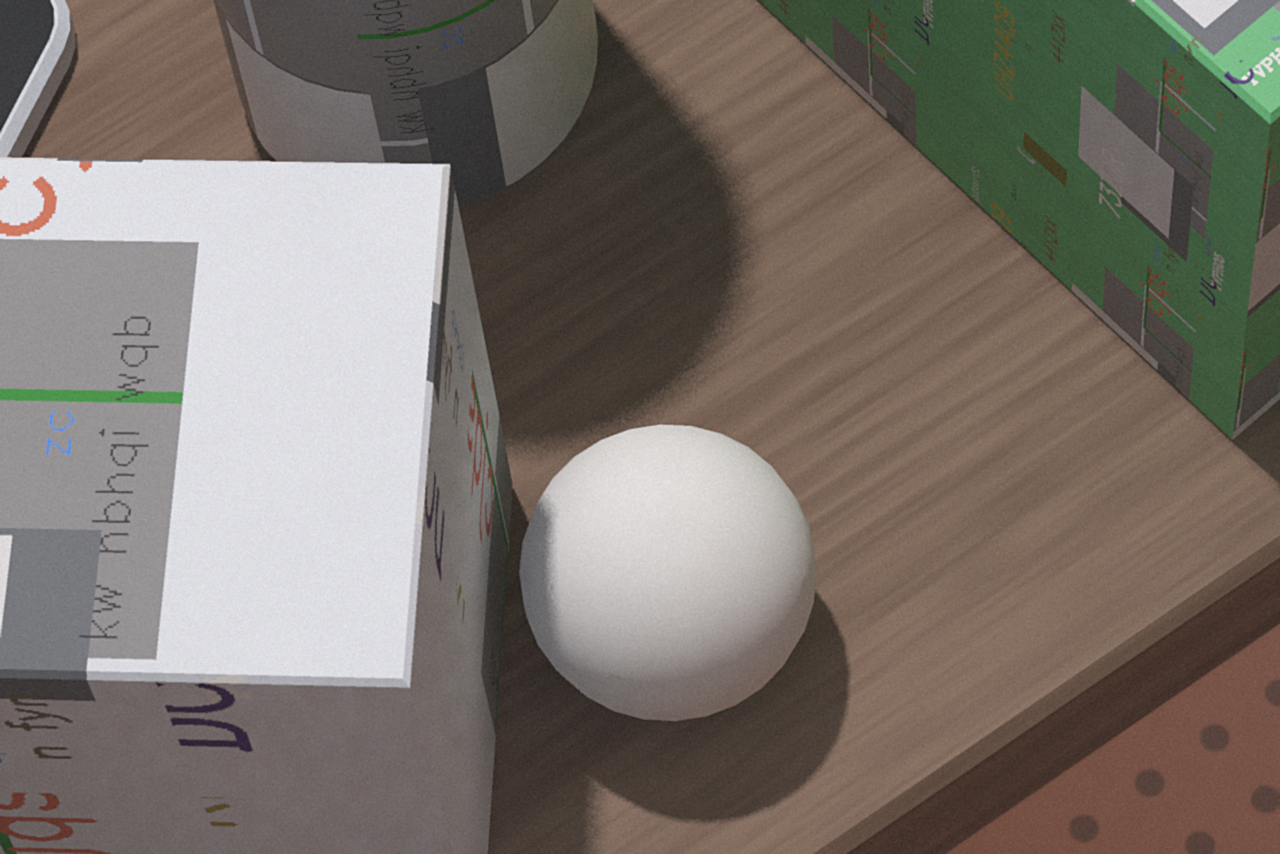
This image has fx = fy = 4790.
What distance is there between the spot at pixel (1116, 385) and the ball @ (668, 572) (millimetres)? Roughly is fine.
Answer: 85 millimetres.
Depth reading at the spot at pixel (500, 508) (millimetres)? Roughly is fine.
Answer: 656 millimetres.
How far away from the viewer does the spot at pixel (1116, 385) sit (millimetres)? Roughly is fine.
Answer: 674 millimetres.
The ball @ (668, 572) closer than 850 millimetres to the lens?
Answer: Yep.
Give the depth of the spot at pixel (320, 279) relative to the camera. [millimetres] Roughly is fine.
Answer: 582 millimetres.
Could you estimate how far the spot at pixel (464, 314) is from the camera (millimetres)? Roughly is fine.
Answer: 608 millimetres.
